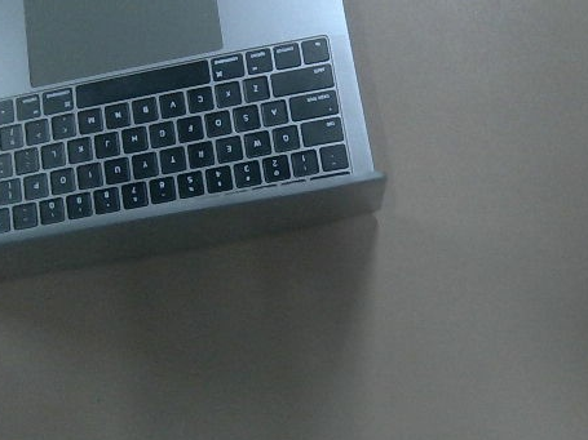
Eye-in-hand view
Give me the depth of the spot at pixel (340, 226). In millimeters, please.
about 384 millimeters
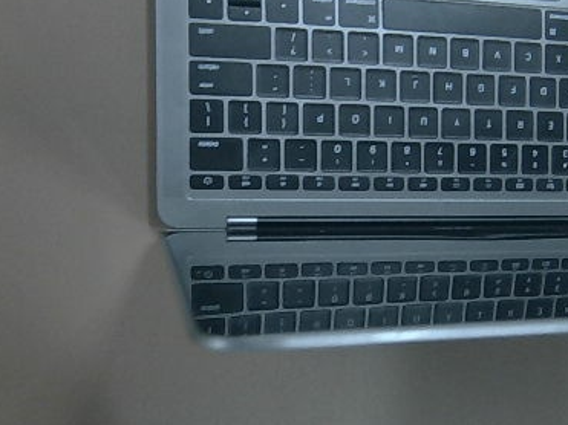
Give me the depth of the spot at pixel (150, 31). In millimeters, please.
about 358 millimeters
